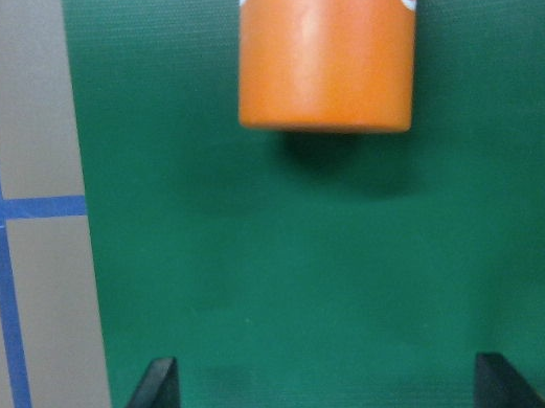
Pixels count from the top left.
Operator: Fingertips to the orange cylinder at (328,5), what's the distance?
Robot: 4.4 inches
